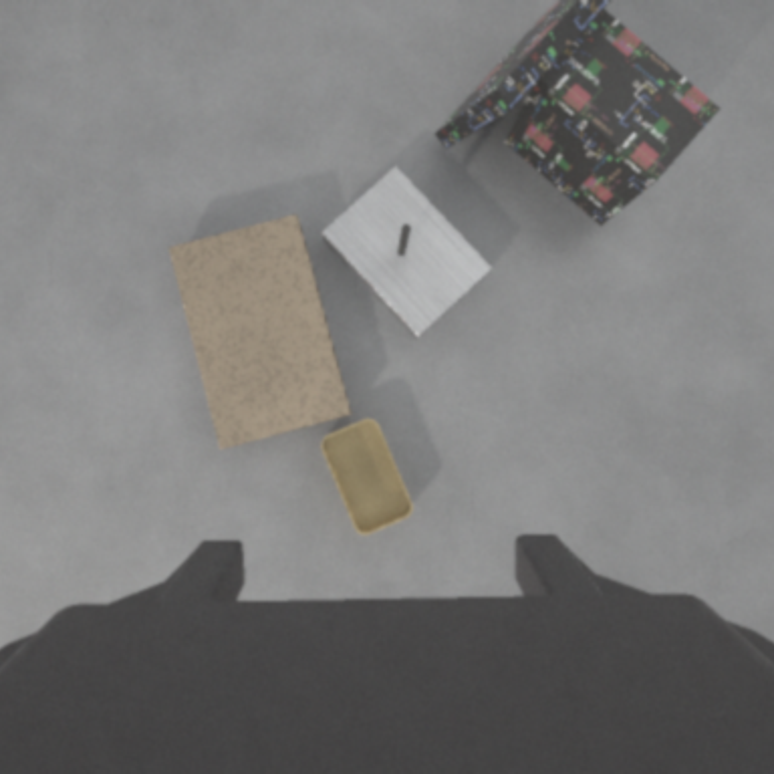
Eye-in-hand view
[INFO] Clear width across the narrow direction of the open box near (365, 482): 3.7 cm
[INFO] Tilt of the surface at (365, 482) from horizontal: 0 degrees
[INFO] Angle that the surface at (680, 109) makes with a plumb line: 90 degrees
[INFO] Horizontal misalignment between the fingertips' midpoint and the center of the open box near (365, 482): 0.4 cm
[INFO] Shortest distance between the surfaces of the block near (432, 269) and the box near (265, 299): 1.2 cm
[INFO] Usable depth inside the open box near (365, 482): 1.7 cm
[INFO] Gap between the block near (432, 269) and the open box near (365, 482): 6.1 cm
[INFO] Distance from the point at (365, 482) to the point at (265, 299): 13.6 cm
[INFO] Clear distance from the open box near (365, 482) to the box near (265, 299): 0.7 cm
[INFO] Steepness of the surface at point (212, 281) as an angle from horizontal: 0 degrees
